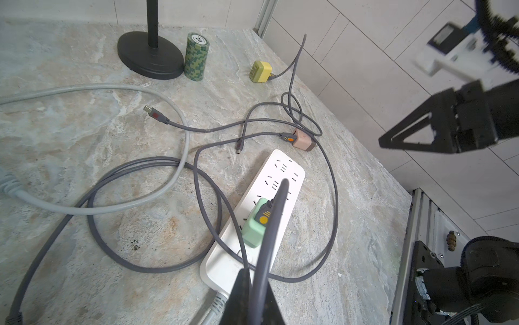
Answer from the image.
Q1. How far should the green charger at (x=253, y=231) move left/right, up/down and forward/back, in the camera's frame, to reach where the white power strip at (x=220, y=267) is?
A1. 0.034 m left, 0.035 m down and 0.002 m back.

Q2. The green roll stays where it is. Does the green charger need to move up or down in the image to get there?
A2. Up.

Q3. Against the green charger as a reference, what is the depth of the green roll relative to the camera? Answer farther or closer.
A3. Farther.

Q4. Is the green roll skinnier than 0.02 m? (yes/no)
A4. No.

